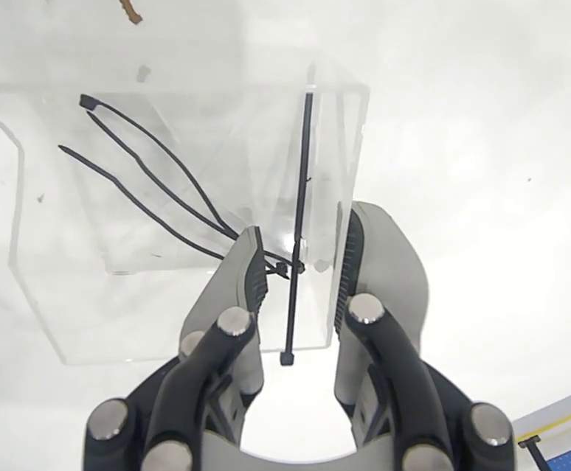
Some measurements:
- range to the spot at pixel (263, 156): 12.4 centimetres
- more remote of the spot at pixel (15, 219) and the spot at pixel (47, 387): the spot at pixel (47, 387)
- closer to viewer the spot at pixel (99, 102) vs the spot at pixel (566, 350): the spot at pixel (99, 102)
- depth to the spot at pixel (68, 326): 16.2 centimetres
